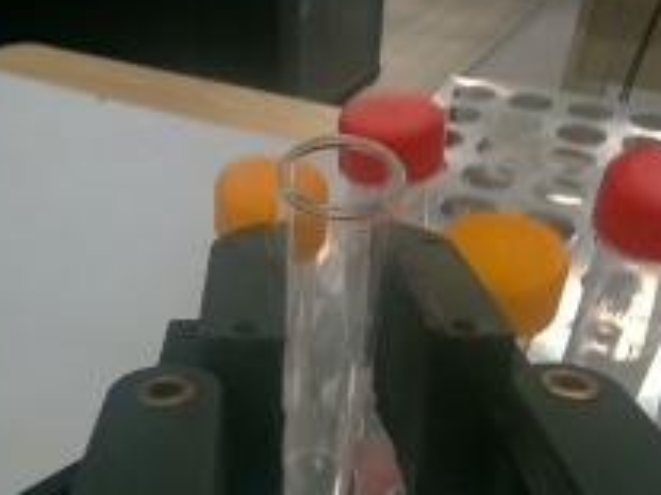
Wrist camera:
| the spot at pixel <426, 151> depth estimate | 5.3 inches |
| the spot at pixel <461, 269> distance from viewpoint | 3.6 inches |
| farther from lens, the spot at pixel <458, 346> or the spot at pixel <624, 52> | the spot at pixel <624, 52> |
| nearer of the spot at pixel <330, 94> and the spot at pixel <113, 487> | the spot at pixel <113, 487> |
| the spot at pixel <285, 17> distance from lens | 60.0 inches |
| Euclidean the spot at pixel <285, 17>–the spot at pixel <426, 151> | 58.0 inches |
